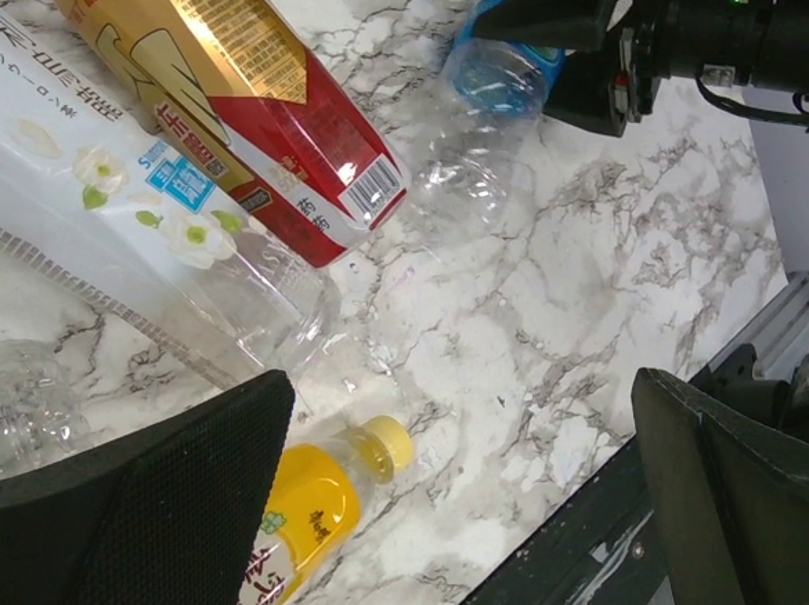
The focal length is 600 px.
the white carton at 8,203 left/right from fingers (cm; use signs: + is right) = -14.0
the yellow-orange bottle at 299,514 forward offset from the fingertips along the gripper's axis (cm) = 0.8
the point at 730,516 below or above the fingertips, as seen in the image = below
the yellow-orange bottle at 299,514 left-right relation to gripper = left
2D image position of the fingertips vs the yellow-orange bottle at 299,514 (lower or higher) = higher
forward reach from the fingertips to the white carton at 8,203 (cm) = 6.1
